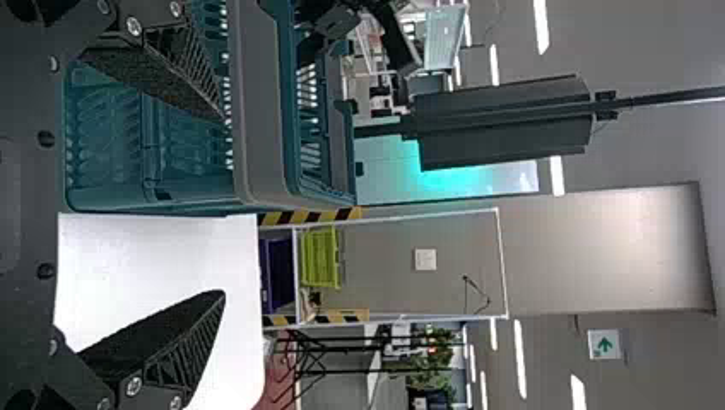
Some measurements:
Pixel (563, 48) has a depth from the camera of 11.8 feet.
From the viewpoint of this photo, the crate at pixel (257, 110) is 1.0 feet away.
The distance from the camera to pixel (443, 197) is 7.6 feet.
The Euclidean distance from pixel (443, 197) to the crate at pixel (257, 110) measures 6.8 feet.
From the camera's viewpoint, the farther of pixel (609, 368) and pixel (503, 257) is pixel (609, 368).
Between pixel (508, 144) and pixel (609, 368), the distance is 7.1 feet.
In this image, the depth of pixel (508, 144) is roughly 5.2 feet.
